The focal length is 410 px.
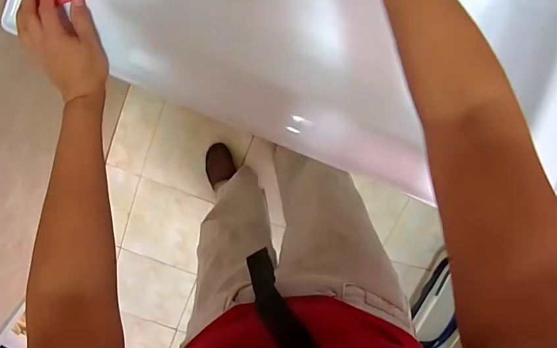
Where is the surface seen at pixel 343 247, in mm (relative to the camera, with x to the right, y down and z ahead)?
(100, 117, 623)

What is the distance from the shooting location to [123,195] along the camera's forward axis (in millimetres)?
1276

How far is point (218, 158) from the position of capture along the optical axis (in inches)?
49.30

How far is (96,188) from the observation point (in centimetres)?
37.7

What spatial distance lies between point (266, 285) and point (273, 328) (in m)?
0.063

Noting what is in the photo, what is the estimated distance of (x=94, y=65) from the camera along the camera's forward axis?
40.4 cm

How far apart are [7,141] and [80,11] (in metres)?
0.293

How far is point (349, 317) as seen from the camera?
0.434 metres

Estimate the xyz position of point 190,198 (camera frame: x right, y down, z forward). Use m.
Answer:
(-0.299, 0.086, 1.356)

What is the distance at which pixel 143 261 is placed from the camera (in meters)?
1.394

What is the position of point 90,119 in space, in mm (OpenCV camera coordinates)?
(-202, -54, 400)

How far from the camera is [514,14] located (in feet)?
1.583

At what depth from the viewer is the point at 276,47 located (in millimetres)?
508

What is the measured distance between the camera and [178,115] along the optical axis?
1.251 metres
